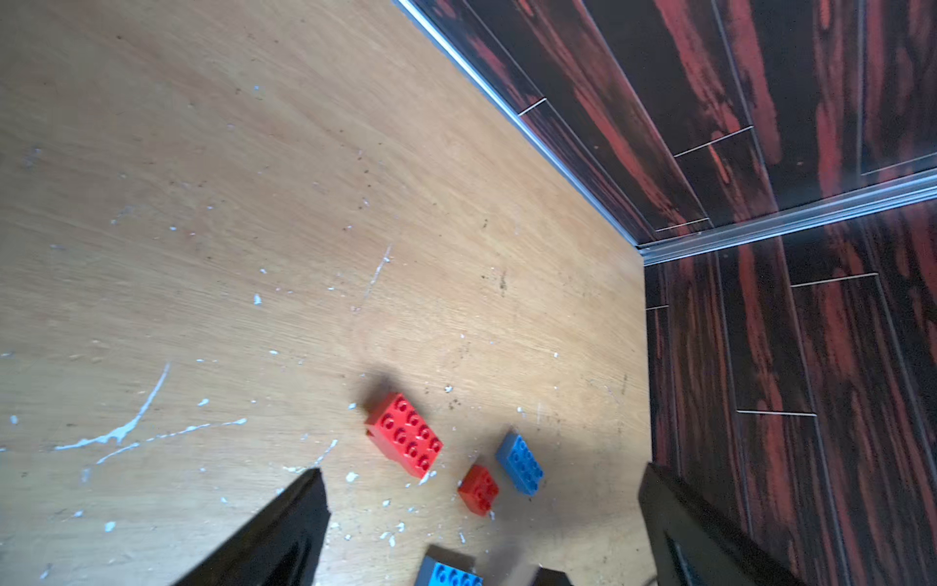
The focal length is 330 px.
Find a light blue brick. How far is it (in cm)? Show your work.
Location: (515, 458)
Edge pixels: (504, 440), (537, 490)
Span in pixels = √((537 - 504)² + (490 - 440)²) = 60 px
Actual span ≈ 7.4 cm
Distance from the camera = focal length × actual span / span in pixels = 330 × 7.4 / 60 = 40.7 cm
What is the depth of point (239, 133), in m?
0.257
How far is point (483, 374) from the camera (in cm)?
39.6
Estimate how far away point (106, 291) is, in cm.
19.5
